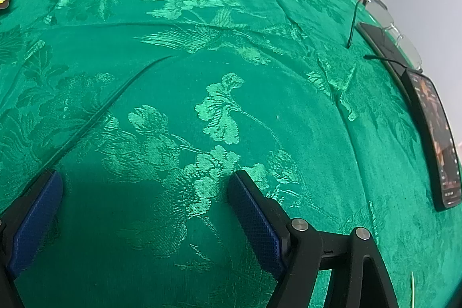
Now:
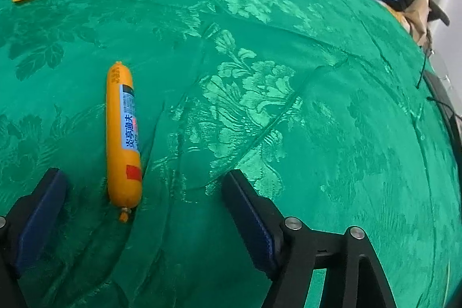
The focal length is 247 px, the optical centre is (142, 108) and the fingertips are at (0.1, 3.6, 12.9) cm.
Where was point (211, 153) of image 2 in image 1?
out of view
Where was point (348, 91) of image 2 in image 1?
[204, 82]
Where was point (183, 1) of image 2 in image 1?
[22, 22]
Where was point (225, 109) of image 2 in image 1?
[11, 146]
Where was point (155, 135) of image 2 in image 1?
out of view
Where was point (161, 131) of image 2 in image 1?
out of view
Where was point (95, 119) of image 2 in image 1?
out of view
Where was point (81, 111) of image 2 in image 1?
out of view
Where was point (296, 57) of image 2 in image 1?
[123, 56]
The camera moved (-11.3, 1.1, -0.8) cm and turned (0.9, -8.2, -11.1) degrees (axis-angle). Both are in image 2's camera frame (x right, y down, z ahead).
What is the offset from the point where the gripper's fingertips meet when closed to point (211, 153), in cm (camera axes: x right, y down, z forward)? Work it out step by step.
Match in image 1: out of view, so can't triangulate
Estimated depth ≈ 12.9 cm
Right of the camera ≈ 3.8 cm
Down from the camera ≈ 2.5 cm
From the fingertips = (right, down, depth) − fingertips = (3.8, 2.5, 12.9) − (0.1, 3.6, 12.9) = (3.7, -1.1, 0.0) cm
Between the fingers? maybe
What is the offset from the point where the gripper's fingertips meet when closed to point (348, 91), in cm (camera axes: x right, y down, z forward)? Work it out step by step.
Match in image 1: (204, 82)
Lens distortion: too large to triangulate
Estimated depth ≈ 15.7 cm
Right of the camera ≈ 17.9 cm
Down from the camera ≈ -1.4 cm
From the fingertips = (right, down, depth) − fingertips = (17.9, -1.4, 15.7) − (0.1, 3.6, 12.9) = (17.8, -5.0, 2.8) cm
Between the fingers? no
